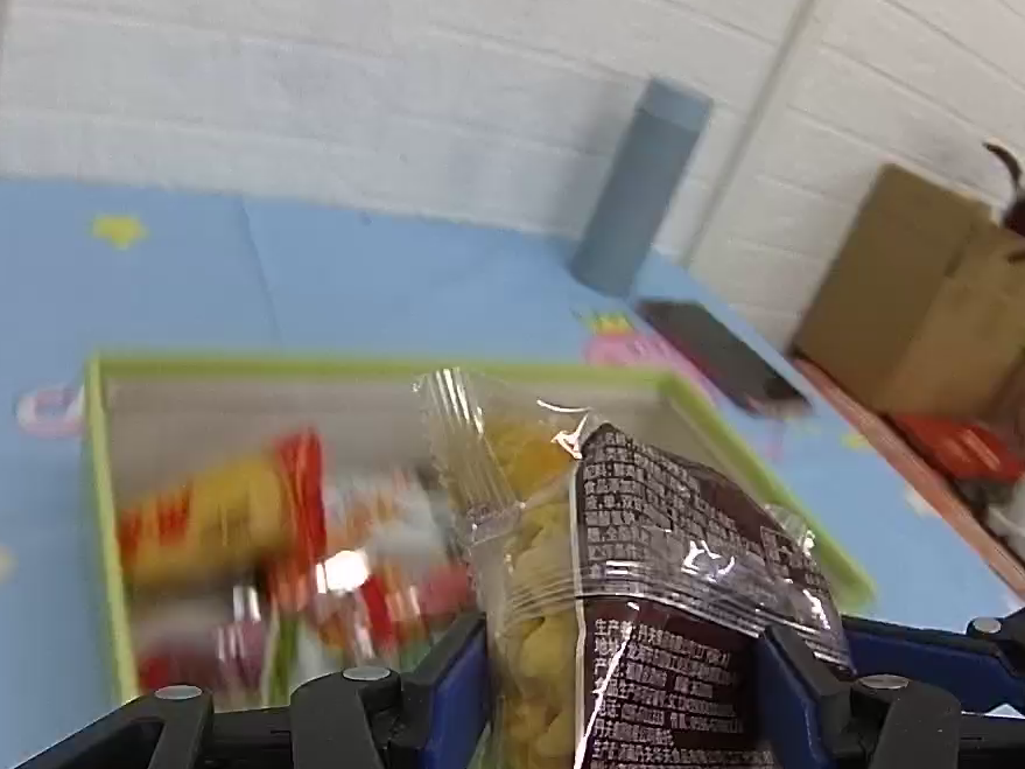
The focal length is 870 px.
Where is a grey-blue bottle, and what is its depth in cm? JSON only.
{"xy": [671, 119], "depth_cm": 66.9}
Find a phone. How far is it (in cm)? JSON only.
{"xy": [709, 345], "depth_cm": 71.9}
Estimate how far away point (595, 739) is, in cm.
11.7
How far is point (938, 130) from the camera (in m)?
0.965
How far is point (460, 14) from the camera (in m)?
0.617
